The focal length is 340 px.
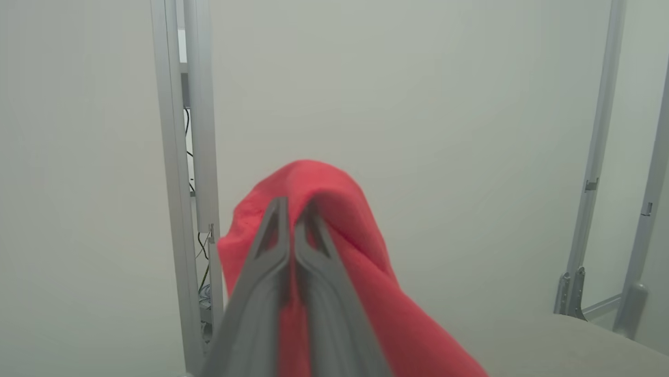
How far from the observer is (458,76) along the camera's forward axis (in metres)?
0.69

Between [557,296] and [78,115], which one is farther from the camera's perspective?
[557,296]

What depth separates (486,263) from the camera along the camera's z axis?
0.86 m

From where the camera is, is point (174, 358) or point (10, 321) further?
point (174, 358)

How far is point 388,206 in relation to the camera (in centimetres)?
68.7

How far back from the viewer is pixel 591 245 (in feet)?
3.43

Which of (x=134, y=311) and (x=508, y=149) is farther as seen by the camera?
(x=508, y=149)

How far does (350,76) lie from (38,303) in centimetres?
59.8

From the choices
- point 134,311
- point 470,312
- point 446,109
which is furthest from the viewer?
point 470,312

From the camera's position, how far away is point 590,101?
0.90 m

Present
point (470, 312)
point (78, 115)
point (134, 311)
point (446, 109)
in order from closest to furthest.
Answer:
point (78, 115), point (134, 311), point (446, 109), point (470, 312)

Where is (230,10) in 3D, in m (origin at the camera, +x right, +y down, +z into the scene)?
(-0.154, -0.264, 0.477)

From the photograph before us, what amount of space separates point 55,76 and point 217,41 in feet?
0.72

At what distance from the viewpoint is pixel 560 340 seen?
0.51 m

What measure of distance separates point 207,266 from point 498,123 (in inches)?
26.43

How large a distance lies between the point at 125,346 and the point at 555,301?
3.653ft

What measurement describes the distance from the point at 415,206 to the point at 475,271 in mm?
268

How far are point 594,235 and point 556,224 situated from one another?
182 millimetres

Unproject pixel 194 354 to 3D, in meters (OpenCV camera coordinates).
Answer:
(-0.245, 0.290, 0.563)

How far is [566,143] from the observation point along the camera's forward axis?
895 millimetres

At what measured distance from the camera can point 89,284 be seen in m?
0.46

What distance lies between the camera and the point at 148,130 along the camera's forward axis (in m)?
0.45

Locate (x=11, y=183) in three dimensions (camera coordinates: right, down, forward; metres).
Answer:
(-0.421, -0.006, 0.384)
